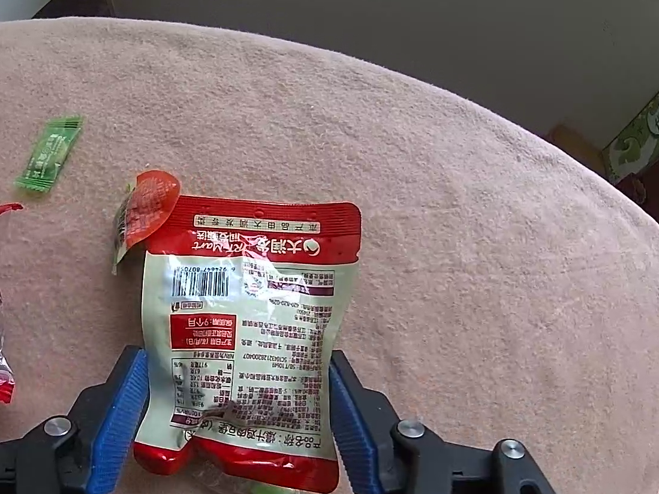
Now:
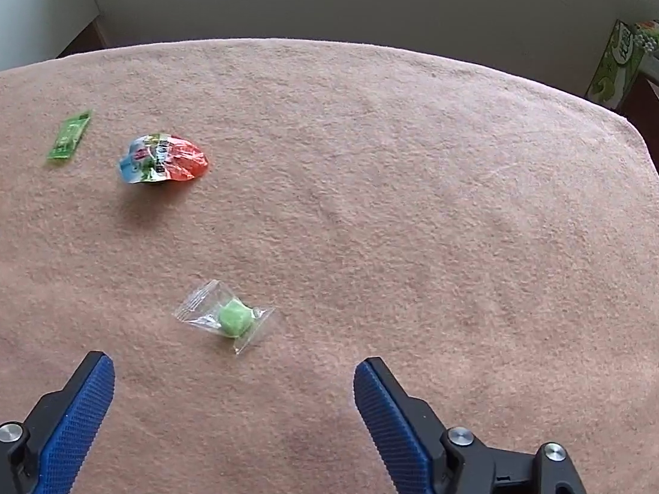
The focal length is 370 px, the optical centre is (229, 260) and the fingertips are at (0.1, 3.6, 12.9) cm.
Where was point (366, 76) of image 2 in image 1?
[450, 145]
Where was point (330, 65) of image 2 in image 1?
[409, 116]
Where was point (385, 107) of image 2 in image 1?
[469, 202]
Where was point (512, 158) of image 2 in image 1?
[577, 291]
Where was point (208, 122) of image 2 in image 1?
[248, 178]
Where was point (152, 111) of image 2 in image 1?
[167, 138]
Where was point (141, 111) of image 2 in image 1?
[153, 133]
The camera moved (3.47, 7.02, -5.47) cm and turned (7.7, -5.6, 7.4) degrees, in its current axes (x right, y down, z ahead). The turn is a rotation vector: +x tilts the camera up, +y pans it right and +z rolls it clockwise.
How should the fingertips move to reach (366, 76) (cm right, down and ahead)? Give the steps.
In image 1: (450, 145)
Lens distortion: too large to triangulate
Estimated depth ≈ 21.8 cm
Right of the camera ≈ 9.4 cm
Down from the camera ≈ -12.6 cm
Offset = (right, down, depth) - fingertips = (9.4, -12.6, 21.8) - (0.1, 3.6, 12.9) = (9.3, -16.2, 8.9) cm
Between the fingers? no
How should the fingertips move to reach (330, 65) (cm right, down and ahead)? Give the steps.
In image 1: (409, 116)
Lens distortion: noticeable, but triangulation still works here
Without the rotation = (409, 116) rotated by (-7.7, 5.6, -7.4) degrees = (429, 141)
Shift in x = 429 - 330 = 99 px
Pixels from centre = 429 - 229 = 200 px
Depth = (focal length · move right - pixels from centre · move ahead) / shift = (370 · 3.47 - 200 · (-5.47)) / 99 = (1283.9 - (-1094)) / 99 = 2377.9 / 99 = 24.0 cm
Right of the camera ≈ 7.4 cm
Down from the camera ≈ -14.6 cm
Offset = (right, down, depth) - fingertips = (7.4, -14.6, 24.0) - (0.1, 3.6, 12.9) = (7.3, -18.2, 11.1) cm
Between the fingers? no
